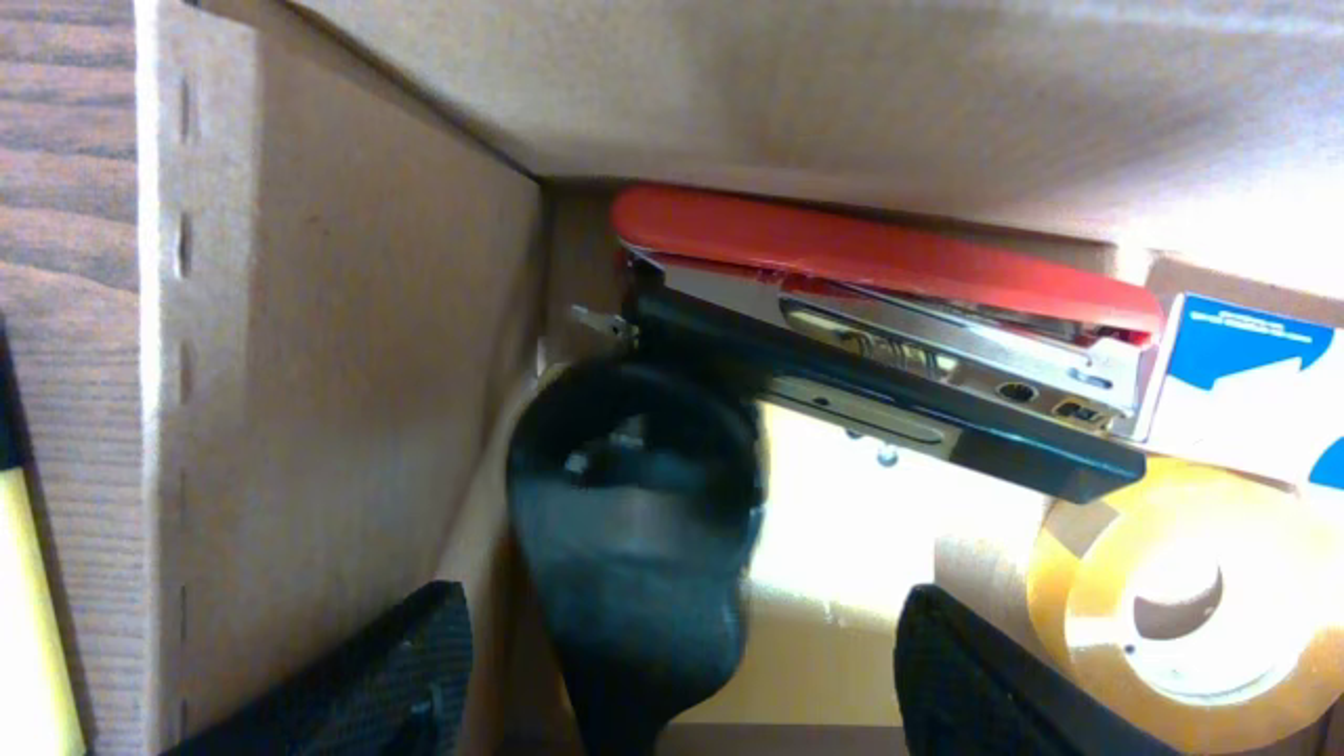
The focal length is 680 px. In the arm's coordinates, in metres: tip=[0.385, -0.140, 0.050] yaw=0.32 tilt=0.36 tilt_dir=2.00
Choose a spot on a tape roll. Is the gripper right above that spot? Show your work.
Tape roll: pixel (1221, 685)
Going straight down, the gripper lands at: (676, 572)
Gap right in the image: about 0.109 m
Gap up in the image: about -0.031 m
Image right, in the arm's axes = (cos(yaw), sin(yaw)) = (cos(0.32), sin(0.32)) = (0.949, 0.315)
Image up, in the arm's axes = (-sin(yaw), cos(yaw)) = (-0.315, 0.949)
Move = gap right * image right + gap up * image up = 0.109 * (0.949, 0.315) + (-0.031) * (-0.315, 0.949) = (0.113, 0.005) m
Target = tip + move = (0.385, -0.140) + (0.113, 0.005) = (0.498, -0.135) m
Length of the move = sqrt(0.113^2 + 0.005^2) = 0.113 m
Lined up (within 0.02 m)? 0.113 >= 0.02, so no
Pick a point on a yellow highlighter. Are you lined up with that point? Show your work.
Yellow highlighter: pixel (38, 715)
Going straight down, the gripper lands at: (676, 572)
Gap right in the image: about -0.153 m
Gap up in the image: about -0.054 m
Image right, in the arm's axes = (cos(yaw), sin(yaw)) = (cos(0.32), sin(0.32)) = (0.949, 0.315)
Image up, in the arm's axes = (-sin(yaw), cos(yaw)) = (-0.315, 0.949)
Move = gap right * image right + gap up * image up = -0.153 * (0.949, 0.315) + (-0.054) * (-0.315, 0.949) = (-0.128, -0.099) m
Target = tip + move = (0.385, -0.140) + (-0.128, -0.099) = (0.257, -0.239) m
Length of the move = sqrt((-0.128)^2 + (-0.099)^2) = 0.162 m
Lined up (within 0.02 m)? 0.162 >= 0.02, so no
